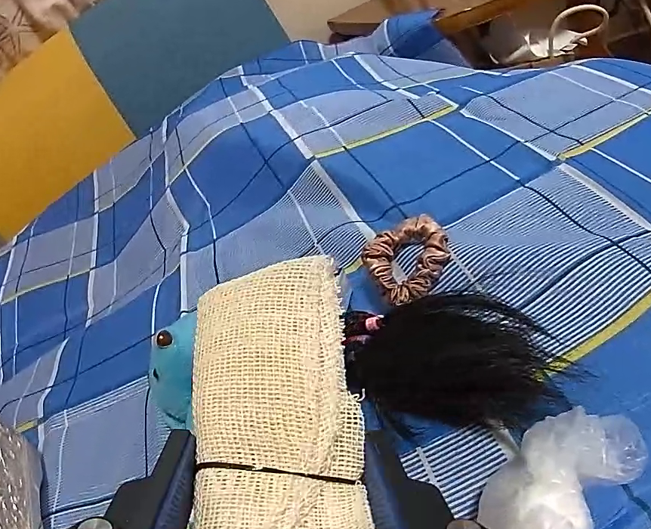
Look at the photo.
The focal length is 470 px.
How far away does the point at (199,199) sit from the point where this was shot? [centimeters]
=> About 55 cm.
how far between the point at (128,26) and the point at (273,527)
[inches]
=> That's roughly 39 in.
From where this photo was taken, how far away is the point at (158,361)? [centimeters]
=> Estimated at 27 cm.
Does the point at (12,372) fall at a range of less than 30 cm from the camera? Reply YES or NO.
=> NO
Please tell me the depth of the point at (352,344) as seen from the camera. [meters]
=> Depth: 0.25 m.
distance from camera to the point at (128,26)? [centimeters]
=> It's about 82 cm away.
